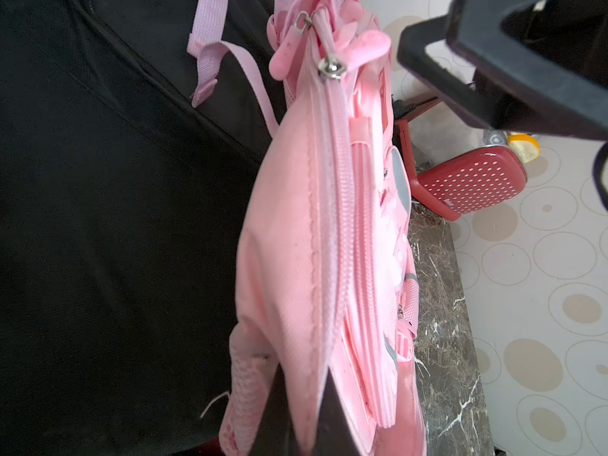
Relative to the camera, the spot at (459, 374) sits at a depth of 0.543 m.
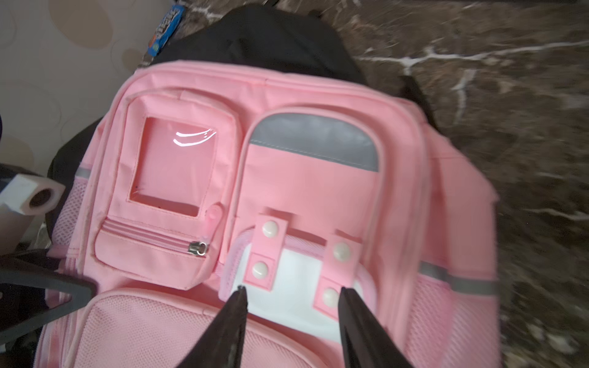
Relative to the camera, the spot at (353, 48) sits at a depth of 0.309 m.
